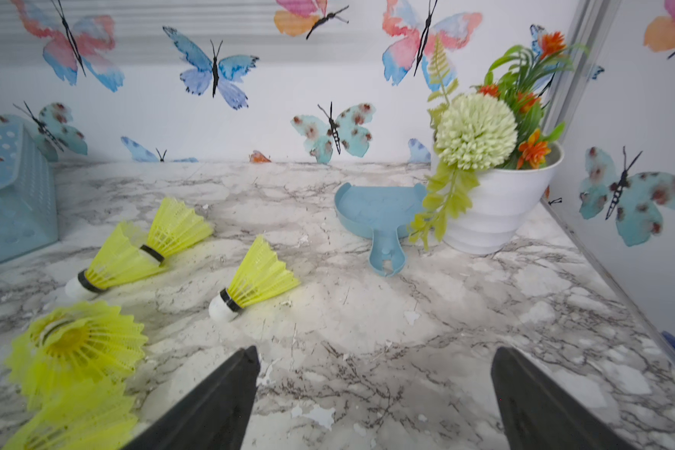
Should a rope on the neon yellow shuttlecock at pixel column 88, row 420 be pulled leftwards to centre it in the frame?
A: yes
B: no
B
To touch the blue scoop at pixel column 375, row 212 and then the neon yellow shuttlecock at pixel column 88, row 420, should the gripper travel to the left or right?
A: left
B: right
A
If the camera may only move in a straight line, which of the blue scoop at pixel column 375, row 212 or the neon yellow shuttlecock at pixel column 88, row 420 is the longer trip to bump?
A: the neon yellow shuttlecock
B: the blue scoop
B
